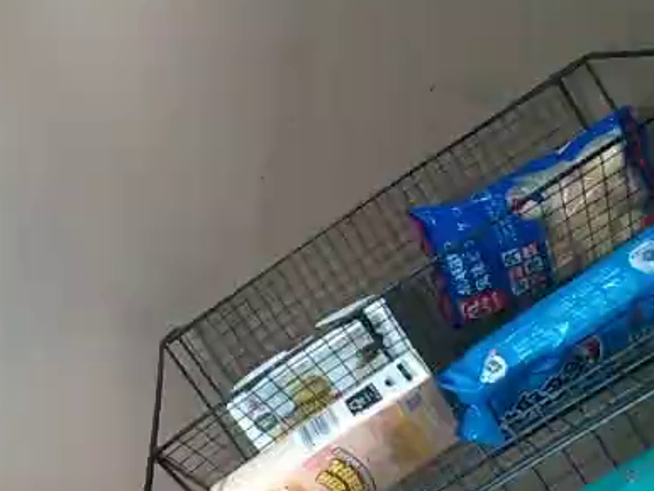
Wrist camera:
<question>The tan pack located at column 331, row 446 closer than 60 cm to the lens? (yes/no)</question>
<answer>yes</answer>
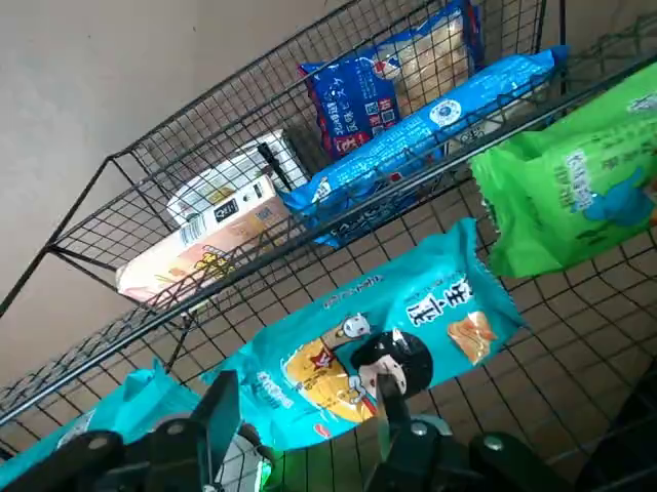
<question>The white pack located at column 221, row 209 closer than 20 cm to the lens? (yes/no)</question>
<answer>no</answer>
